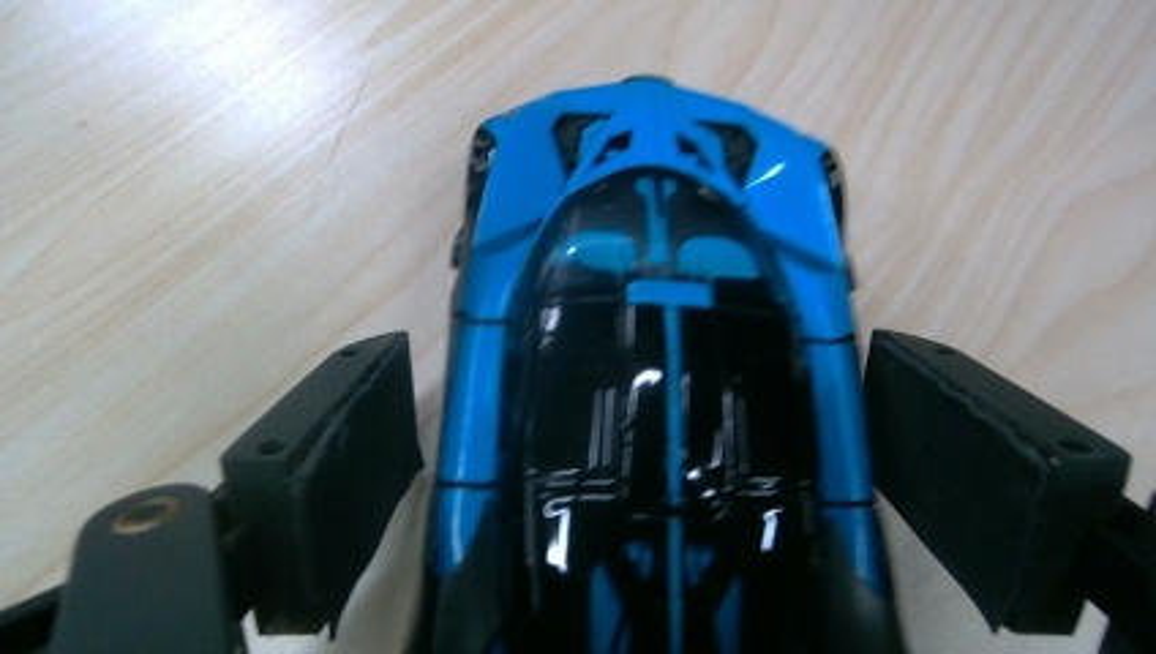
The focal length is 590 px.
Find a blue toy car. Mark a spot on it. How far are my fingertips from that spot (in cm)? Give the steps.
Where the fingertips would meet: pixel (629, 366), depth ≈ 11.4 cm
Blue toy car: pixel (652, 524), depth ≈ 6.7 cm
Forward = object depth - fingertip depth = 6.7 - 11.4 = -4.7 cm
Right of the fingertips ≈ -0.1 cm
Down from the fingertips ≈ 1.5 cm
Total distance = √(forward² + right² + down²) = √((-4.7)² + (-0.1)² + 1.5²) = 4.9 cm
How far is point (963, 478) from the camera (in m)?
0.067
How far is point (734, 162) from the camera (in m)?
0.088
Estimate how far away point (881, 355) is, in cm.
8.4
